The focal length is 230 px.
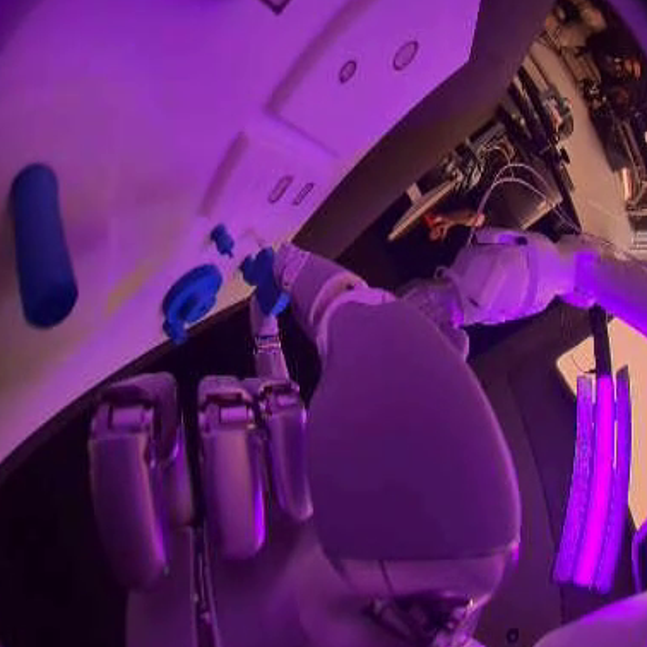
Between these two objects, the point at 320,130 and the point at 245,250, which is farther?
the point at 245,250

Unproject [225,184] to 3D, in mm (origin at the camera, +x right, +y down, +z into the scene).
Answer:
(-58, -68, 123)

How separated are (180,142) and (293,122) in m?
0.07

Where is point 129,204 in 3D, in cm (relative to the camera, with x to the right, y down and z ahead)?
(-9.2, -4.8, 8.2)

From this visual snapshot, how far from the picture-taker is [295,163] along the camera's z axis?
6.22 inches

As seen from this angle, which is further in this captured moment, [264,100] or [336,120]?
[336,120]

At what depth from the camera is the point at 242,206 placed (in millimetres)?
152

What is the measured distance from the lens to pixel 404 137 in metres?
0.26

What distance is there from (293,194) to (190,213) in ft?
0.31

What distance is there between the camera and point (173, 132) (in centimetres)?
7.6

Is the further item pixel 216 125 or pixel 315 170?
pixel 315 170

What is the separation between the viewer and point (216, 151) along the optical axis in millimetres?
105

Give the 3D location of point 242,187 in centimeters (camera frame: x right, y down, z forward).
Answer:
(-5.2, -7.2, 13.6)

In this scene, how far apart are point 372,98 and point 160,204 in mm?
155

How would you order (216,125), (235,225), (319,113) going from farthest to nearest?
(235,225) > (319,113) > (216,125)

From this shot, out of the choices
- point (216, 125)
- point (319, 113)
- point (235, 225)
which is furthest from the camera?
point (235, 225)

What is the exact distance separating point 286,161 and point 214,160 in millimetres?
55

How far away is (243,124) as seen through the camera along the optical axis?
0.10 metres

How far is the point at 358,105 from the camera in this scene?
5.59 inches

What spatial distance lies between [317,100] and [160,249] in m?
0.12

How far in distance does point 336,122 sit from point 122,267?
0.16m

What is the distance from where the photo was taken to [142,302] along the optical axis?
0.486 feet

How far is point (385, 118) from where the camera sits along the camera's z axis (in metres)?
0.18
